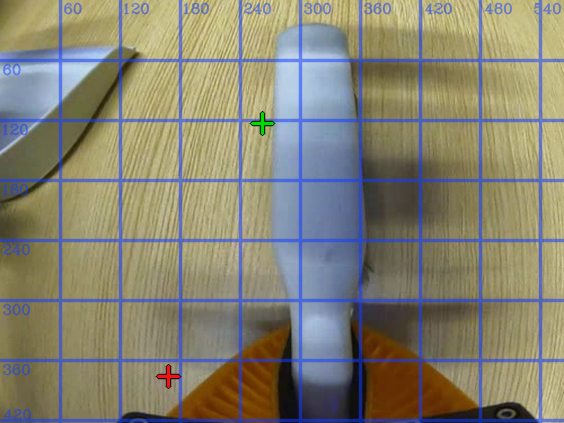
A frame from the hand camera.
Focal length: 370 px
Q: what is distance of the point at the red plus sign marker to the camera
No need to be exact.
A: roughly 16 cm
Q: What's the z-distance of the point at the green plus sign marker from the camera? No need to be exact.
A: roughly 19 cm
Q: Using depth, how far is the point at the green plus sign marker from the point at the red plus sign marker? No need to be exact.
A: roughly 16 cm
